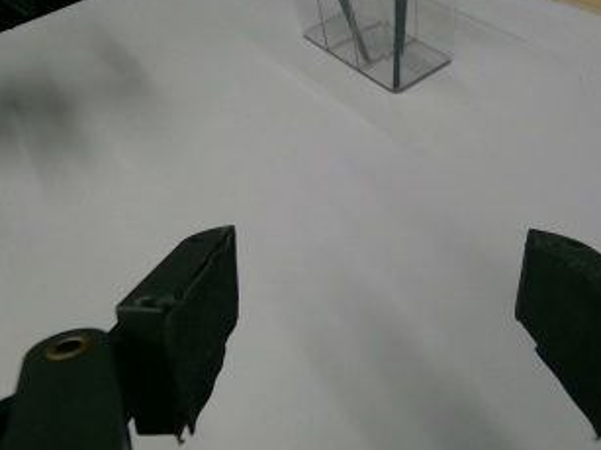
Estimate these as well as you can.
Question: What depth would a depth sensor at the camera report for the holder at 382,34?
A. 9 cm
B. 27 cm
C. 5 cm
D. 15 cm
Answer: B. 27 cm

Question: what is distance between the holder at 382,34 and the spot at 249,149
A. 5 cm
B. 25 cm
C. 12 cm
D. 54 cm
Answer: C. 12 cm

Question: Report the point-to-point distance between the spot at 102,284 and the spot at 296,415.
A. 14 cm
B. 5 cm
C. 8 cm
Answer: A. 14 cm

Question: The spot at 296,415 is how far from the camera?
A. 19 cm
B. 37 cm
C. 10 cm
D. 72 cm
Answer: A. 19 cm

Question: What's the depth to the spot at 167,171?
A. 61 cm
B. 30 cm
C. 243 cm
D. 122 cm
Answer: B. 30 cm

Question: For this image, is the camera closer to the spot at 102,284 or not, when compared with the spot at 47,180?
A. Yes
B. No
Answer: A. Yes

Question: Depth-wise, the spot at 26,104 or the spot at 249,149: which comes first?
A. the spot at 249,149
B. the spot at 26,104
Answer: A. the spot at 249,149

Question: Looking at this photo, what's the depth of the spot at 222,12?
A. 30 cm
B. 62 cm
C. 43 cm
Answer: C. 43 cm

